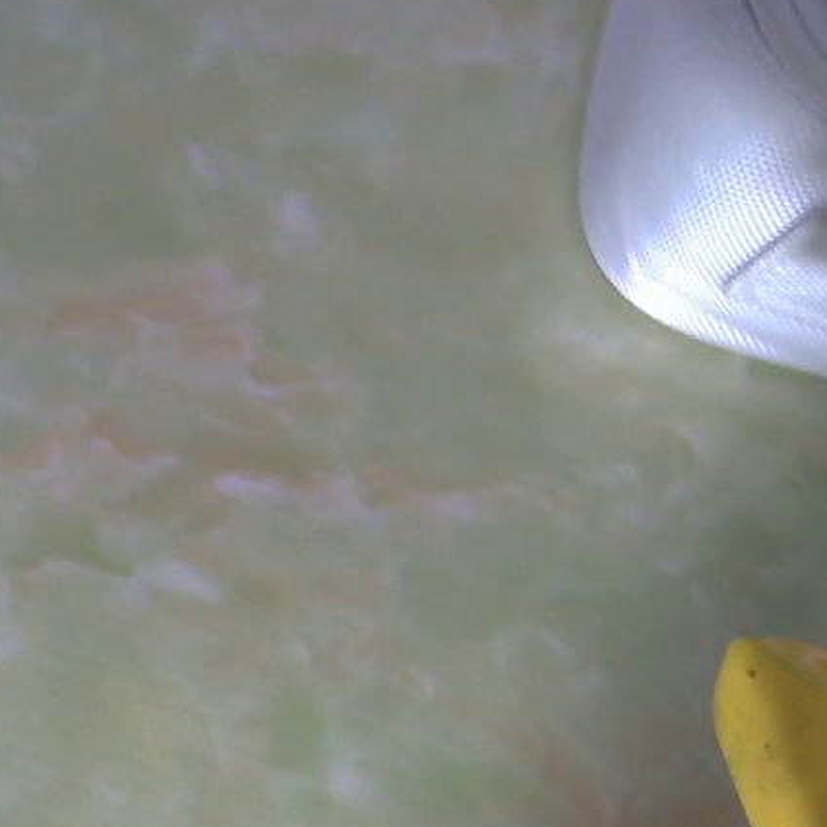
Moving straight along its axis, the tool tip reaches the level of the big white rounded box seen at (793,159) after 61 mm.
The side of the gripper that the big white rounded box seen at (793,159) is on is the right.
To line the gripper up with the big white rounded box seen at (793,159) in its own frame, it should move 75 mm right and 45 mm up.
